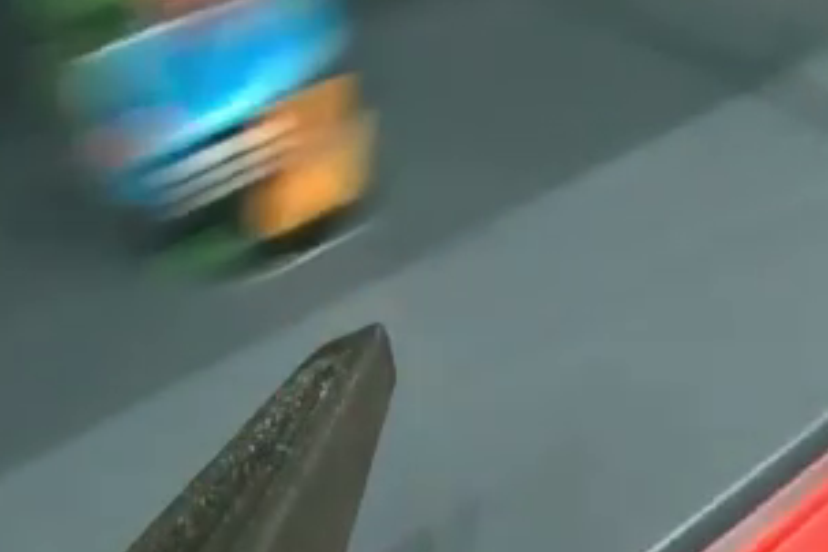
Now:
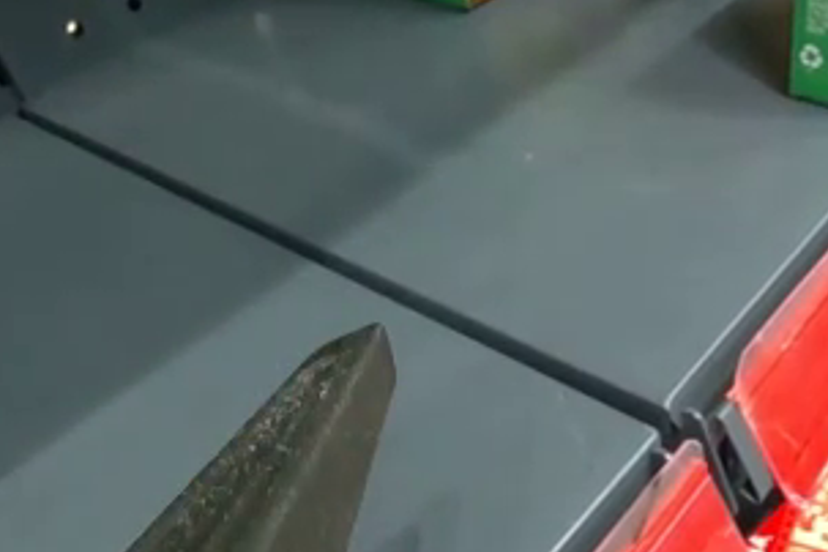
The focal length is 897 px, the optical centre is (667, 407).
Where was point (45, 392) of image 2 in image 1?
[550, 148]
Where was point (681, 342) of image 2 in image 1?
out of view
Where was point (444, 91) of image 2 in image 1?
out of view
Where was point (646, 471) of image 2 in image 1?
out of view
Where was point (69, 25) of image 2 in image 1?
out of view
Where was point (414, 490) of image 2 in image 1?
out of view
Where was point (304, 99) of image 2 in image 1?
out of view
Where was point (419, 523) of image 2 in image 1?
out of view
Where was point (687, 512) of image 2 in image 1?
out of view
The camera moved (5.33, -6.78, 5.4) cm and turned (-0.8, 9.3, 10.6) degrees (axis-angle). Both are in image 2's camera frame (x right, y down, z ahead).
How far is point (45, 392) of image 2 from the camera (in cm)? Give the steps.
Match in image 1: (550, 148)
Lens distortion: too large to triangulate
Depth ~ 20.9 cm
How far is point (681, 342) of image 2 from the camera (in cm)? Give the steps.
Match in image 1: out of view, so can't triangulate
Depth ~ 19.9 cm
